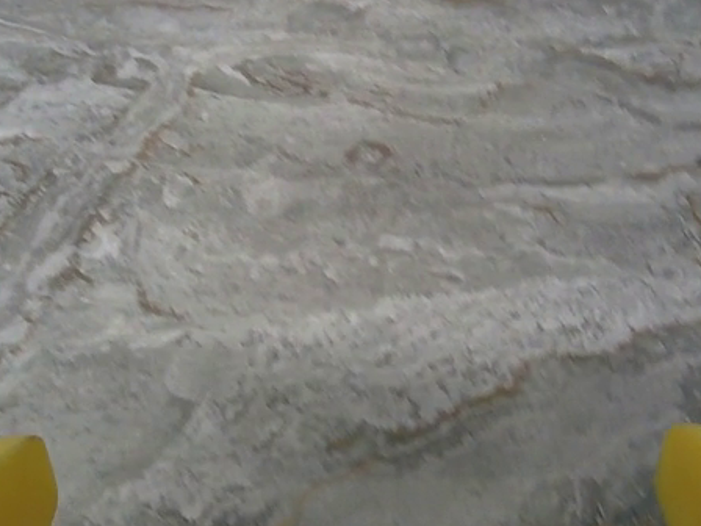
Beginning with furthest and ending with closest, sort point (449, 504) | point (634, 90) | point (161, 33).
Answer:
1. point (161, 33)
2. point (634, 90)
3. point (449, 504)

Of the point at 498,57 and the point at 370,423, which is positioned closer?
the point at 370,423

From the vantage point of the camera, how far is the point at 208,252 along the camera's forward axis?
0.182 m

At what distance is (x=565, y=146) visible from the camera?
0.638 feet

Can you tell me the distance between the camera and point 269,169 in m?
0.198

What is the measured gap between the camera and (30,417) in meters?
0.157

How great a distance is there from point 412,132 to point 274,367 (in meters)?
0.092

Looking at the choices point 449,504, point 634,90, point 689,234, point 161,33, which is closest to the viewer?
point 449,504

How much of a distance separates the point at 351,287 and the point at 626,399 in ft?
0.246

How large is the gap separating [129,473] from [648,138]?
18.0 cm

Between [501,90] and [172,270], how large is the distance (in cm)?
12.6

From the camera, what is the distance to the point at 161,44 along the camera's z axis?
0.238 meters

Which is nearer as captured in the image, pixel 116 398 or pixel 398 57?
pixel 116 398

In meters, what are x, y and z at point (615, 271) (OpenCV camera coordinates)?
(0.073, 0.002, 0.169)

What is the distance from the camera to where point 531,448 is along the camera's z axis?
14.5cm

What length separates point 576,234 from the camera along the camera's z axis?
0.176 metres

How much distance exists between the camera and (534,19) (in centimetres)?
23.1

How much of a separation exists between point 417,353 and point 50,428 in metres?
0.095

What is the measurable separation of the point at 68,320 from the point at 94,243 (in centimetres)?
2.6

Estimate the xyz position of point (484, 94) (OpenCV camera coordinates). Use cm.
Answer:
(4.7, -5.9, 21.0)

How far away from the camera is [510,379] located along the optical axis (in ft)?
0.505

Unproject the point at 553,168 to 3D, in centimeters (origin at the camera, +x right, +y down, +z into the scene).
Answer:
(6.3, -3.0, 19.0)

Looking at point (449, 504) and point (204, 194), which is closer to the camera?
point (449, 504)
